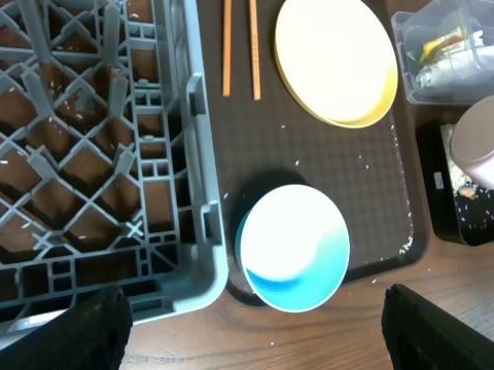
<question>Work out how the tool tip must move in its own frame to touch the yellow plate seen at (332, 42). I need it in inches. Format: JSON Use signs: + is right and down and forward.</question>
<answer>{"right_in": 4.1, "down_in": -1.9, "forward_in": 15.5}</answer>
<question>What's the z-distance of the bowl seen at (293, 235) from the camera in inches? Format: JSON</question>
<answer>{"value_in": 14.3}</answer>
